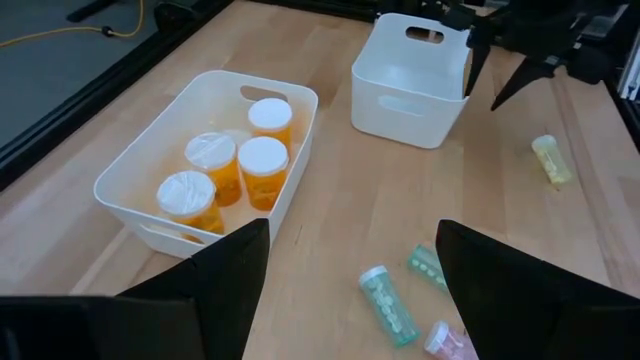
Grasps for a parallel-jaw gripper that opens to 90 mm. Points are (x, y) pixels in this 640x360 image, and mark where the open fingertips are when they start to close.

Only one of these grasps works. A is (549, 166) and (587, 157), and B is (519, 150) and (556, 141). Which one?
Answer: B

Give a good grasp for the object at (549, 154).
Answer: [[521, 153], [567, 148]]

